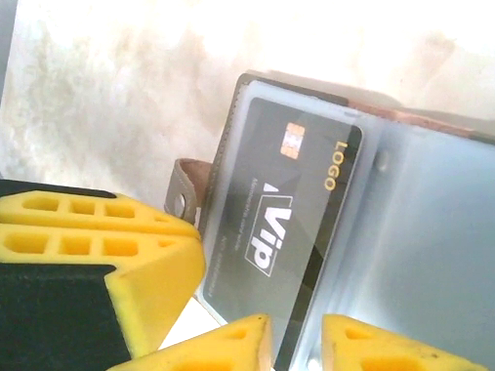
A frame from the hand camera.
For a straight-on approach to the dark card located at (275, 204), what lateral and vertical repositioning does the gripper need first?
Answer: left: 1 centimeter and up: 1 centimeter
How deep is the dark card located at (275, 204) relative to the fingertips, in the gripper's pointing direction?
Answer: 5 centimeters
